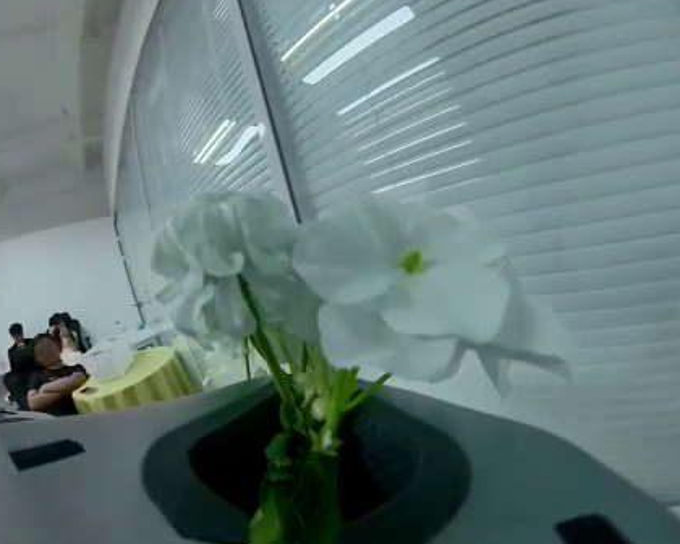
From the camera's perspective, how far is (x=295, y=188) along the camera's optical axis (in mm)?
387

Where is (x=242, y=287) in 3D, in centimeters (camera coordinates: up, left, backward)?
(-0.5, 3.3, -7.9)

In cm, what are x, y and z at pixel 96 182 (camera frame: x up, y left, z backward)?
(131.1, 355.5, -246.5)

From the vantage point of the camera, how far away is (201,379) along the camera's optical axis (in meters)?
1.264

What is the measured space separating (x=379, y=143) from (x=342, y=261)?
10.39 inches

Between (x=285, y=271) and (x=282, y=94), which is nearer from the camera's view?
(x=285, y=271)

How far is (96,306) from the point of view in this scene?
241.6 cm

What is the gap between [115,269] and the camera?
8.664 ft

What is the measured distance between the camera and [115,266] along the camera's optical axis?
2.645m

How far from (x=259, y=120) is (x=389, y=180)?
269 millimetres

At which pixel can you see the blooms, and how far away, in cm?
[360,277], 8.5 cm

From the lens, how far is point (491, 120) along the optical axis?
0.682 feet

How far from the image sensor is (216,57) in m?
0.415

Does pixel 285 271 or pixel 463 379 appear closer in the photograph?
pixel 285 271

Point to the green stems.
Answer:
(293, 478)

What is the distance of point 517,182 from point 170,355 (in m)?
1.961

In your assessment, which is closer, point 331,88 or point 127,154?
point 331,88

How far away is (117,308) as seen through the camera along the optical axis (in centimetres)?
260.2

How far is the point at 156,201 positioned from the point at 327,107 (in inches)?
40.42
